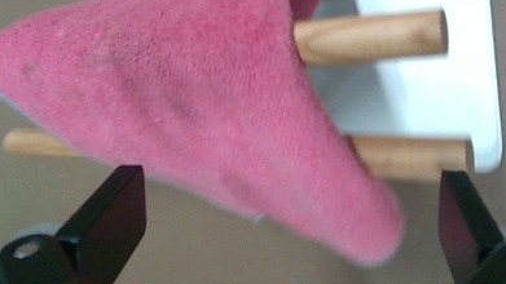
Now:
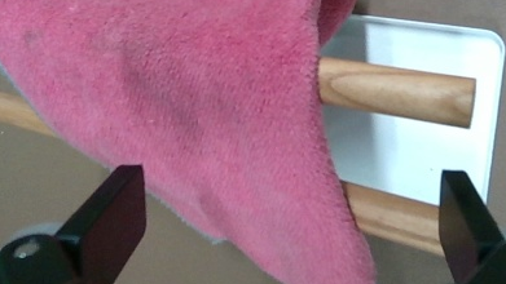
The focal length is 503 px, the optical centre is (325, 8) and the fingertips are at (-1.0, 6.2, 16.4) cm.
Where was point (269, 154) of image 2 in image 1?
[269, 124]
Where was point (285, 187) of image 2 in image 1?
[291, 152]
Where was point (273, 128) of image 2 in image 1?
[265, 99]
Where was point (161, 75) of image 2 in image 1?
[153, 75]
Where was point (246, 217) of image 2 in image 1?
[267, 188]
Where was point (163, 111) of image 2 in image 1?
[165, 108]
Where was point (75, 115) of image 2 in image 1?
[90, 131]
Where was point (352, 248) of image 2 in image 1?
[369, 194]
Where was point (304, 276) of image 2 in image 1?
[334, 228]
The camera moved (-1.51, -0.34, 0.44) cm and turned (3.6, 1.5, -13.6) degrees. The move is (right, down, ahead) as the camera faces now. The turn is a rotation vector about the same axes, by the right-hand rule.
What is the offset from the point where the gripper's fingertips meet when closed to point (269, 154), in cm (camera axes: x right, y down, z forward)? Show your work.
In image 1: (269, 124)
Lens distortion: small
Without the rotation = (269, 124) rotated by (-3.6, -1.5, 13.6) degrees = (225, 140)
Parallax in x = 225 − 269 = -44 px
Pixels from centre = 225 − 325 = -100 px
Depth = (focal length × move right − pixels from centre × move ahead) / parallax = (503 × (-1.51) − (-100) × 0.44) / (-44) = (-759.53 − (-44)) / (-44) = -715.53 / (-44) = 16.3 cm
Right of the camera = (x − centre x) × depth / focal length = (269 − 325) × 16.3 / 503 = -1.8 cm
Down from the camera = (y − centre y) × depth / focal length = (154 − 8) × 16.3 / 503 = 4.7 cm
Offset = (right, down, depth) − fingertips = (-1.8, 4.7, 16.3) − (-1.0, 6.2, 16.4) = (-0.8, -1.5, -0.1) cm
Between the fingers? maybe
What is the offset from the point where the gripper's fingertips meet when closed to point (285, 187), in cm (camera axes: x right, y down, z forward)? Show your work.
In image 1: (291, 152)
Lens distortion: small
Without the rotation = (291, 152) rotated by (-3.6, -1.5, 13.6) degrees = (240, 173)
Parallax in x = 240 − 285 = -45 px
Pixels from centre = 240 − 325 = -85 px
Depth = (focal length × move right − pixels from centre × move ahead) / parallax = (503 × (-1.51) − (-85) × 0.44) / (-45) = (-759.53 − (-37.4)) / (-45) = -722.13 / (-45) = 16.0 cm
Right of the camera = (x − centre x) × depth / focal length = (285 − 325) × 16.0 / 503 = -1.3 cm
Down from the camera = (y − centre y) × depth / focal length = (187 − 8) × 16.0 / 503 = 5.7 cm
Offset = (right, down, depth) − fingertips = (-1.3, 5.7, 16.0) − (-1.0, 6.2, 16.4) = (-0.3, -0.5, -0.4) cm
Between the fingers? yes
